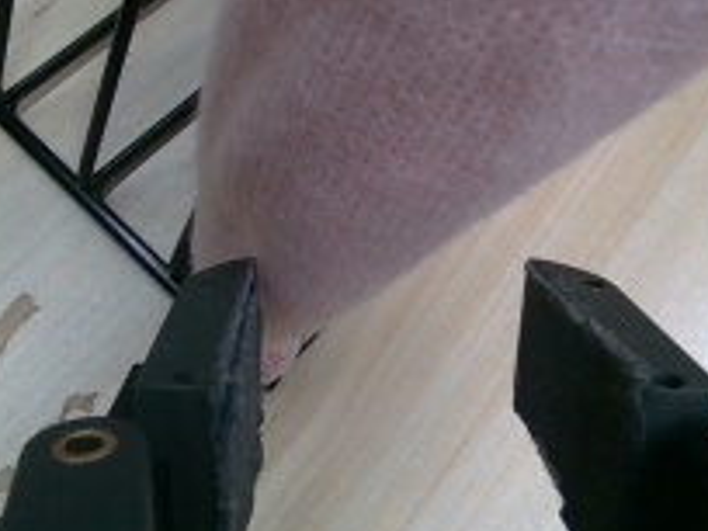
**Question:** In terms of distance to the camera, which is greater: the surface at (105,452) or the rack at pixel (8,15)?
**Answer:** the rack at pixel (8,15)

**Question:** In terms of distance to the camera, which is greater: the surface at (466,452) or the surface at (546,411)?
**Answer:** the surface at (466,452)

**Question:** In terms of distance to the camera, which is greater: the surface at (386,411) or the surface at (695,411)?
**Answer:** the surface at (386,411)

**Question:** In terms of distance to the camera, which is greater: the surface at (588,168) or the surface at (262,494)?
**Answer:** the surface at (588,168)

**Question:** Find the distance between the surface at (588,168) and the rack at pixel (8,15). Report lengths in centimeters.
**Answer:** approximately 15.0 cm

